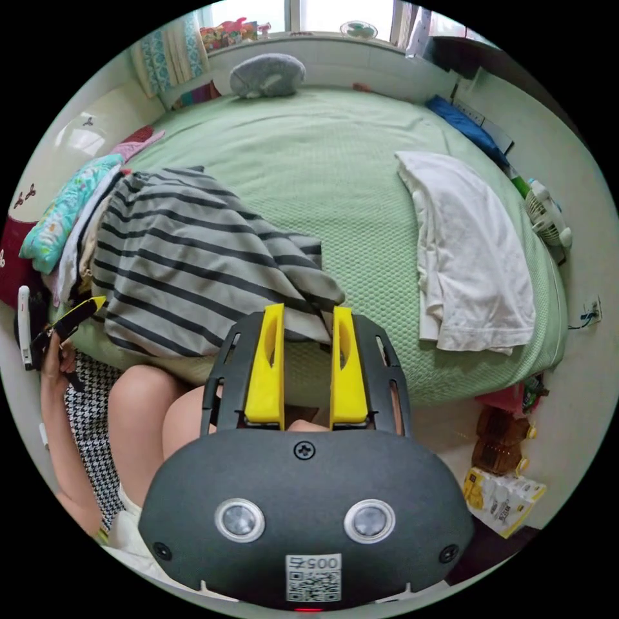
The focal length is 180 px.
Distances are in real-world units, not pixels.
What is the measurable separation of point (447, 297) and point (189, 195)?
388 mm

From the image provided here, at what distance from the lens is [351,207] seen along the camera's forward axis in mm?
242

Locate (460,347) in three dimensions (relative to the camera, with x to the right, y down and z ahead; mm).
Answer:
(192, 46, 182)

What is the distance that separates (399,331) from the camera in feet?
0.645

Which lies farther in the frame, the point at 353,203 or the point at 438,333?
the point at 353,203

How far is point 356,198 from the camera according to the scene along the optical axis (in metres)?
0.248

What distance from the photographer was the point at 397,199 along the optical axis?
0.807 ft

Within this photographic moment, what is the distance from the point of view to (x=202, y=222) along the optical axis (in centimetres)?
20.2

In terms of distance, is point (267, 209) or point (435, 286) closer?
point (435, 286)

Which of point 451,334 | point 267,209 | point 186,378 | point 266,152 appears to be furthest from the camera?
point 266,152

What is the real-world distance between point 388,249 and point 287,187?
0.196 metres

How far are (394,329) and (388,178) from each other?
0.279m

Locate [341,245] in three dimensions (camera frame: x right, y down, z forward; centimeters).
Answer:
(4.0, -9.0, 23.0)

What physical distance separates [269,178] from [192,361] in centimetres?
32.9

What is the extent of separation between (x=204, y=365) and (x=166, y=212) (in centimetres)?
22.7

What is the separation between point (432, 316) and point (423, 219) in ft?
0.443

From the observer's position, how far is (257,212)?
253mm

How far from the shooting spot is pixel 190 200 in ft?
0.663

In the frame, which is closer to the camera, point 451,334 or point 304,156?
point 451,334

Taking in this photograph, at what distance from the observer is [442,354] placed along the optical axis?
7.76 inches

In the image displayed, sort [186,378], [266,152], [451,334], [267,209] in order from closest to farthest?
[451,334]
[186,378]
[267,209]
[266,152]

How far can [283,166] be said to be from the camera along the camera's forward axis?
0.920 ft

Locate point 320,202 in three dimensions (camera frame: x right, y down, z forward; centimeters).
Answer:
(1.3, -17.0, 24.9)
